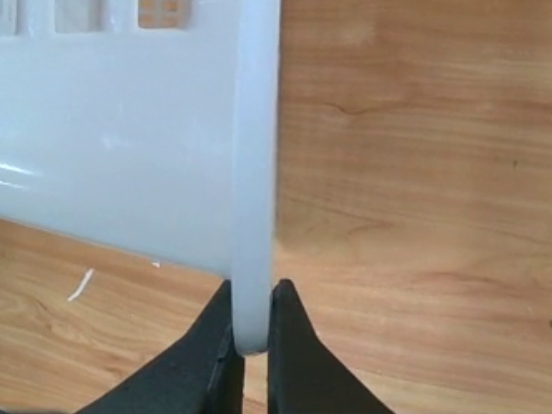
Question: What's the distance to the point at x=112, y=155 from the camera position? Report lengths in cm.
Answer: 11.9 centimeters

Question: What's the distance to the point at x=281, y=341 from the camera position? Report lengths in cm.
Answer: 10.6 centimeters

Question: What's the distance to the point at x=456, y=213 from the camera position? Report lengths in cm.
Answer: 37.7 centimeters

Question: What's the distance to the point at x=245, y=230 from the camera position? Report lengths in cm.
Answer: 11.3 centimeters

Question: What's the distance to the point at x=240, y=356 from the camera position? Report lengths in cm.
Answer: 11.0 centimeters

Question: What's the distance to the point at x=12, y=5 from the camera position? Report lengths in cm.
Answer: 12.3 centimeters

